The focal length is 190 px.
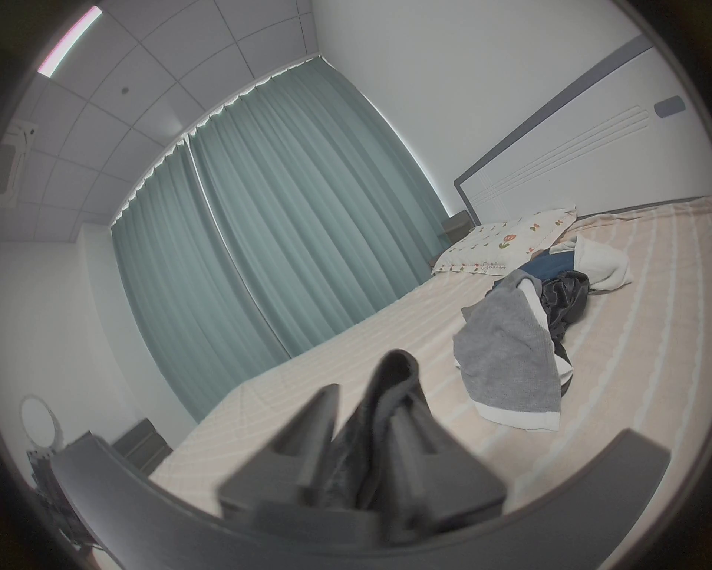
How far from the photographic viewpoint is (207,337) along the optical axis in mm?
1484

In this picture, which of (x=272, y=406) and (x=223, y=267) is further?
(x=223, y=267)

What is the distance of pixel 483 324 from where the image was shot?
28.1 centimetres

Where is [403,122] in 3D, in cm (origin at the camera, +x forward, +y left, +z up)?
(116.5, -37.0, 124.1)

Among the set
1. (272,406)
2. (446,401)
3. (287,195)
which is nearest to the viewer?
(446,401)

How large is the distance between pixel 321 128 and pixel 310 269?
4.059ft

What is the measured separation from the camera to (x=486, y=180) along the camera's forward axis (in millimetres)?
832

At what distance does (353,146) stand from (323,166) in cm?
31.4

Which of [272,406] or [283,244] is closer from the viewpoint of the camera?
[272,406]

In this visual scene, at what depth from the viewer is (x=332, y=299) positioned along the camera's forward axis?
58.20 inches

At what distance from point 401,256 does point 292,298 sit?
0.916 meters

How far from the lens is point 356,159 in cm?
139.7

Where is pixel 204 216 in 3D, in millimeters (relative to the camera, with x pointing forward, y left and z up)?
(1389, 1342, 613)

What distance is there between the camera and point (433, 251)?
1508 mm

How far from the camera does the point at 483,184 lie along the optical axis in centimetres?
86.7

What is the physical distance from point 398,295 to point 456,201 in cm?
83.0

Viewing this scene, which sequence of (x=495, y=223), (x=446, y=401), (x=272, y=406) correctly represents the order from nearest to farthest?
(x=446, y=401)
(x=272, y=406)
(x=495, y=223)

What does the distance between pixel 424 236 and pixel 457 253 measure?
620 millimetres

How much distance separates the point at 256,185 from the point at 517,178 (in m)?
1.771

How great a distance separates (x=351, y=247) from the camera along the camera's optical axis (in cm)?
145.0

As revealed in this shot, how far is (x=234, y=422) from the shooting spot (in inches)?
23.98

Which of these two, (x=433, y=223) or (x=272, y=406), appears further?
(x=433, y=223)

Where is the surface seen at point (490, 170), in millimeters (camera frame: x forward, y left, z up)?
(767, -698, 588)
